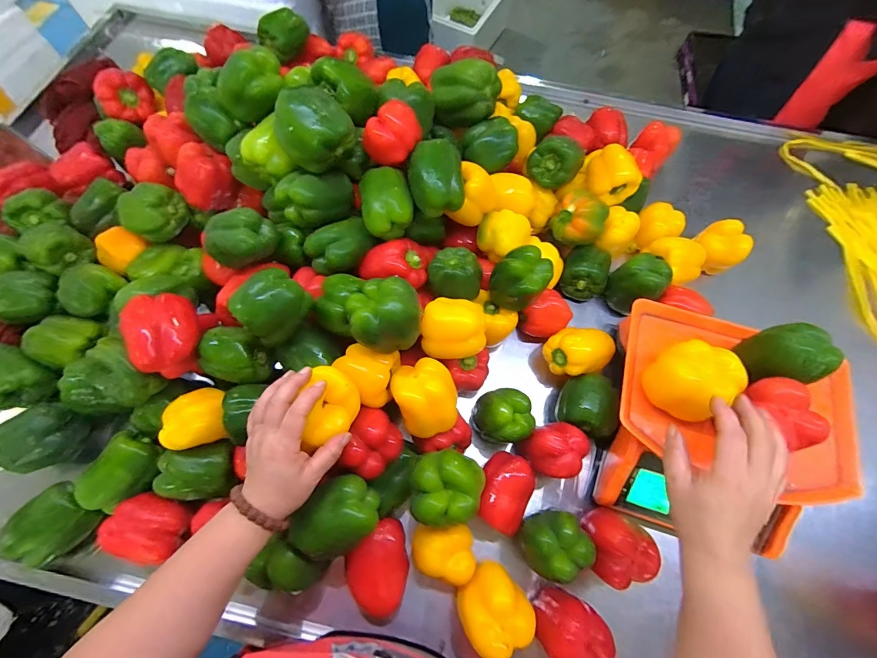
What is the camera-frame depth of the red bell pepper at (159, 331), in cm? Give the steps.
Opposite edges: (166, 293), (166, 378)
Physical span across the line of sight ≈ 10.5 cm
Span in the image = 378 − 293 = 85 px
Focal length ≈ 380 px
Depth = focal length × physical span / span in the image = 380 × 10.5 / 85 = 46.9 cm
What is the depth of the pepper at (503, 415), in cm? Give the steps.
Opposite edges: (471, 420), (535, 420)
Physical span across the line of sight ≈ 9.0 cm
Span in the image = 535 − 471 = 64 px
Depth = focal length × physical span / span in the image = 380 × 9.0 / 64 = 53.4 cm
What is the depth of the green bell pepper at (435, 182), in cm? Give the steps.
Opposite edges: (436, 138), (436, 217)
Physical span across the line of sight ≈ 10.7 cm
Span in the image = 217 − 138 = 79 px
Depth = focal length × physical span / span in the image = 380 × 10.7 / 79 = 51.5 cm
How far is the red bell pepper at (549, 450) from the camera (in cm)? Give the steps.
Opposite edges: (516, 450), (589, 450)
Physical span across the line of sight ≈ 10.1 cm
Span in the image = 589 − 516 = 73 px
Depth = focal length × physical span / span in the image = 380 × 10.1 / 73 = 52.6 cm
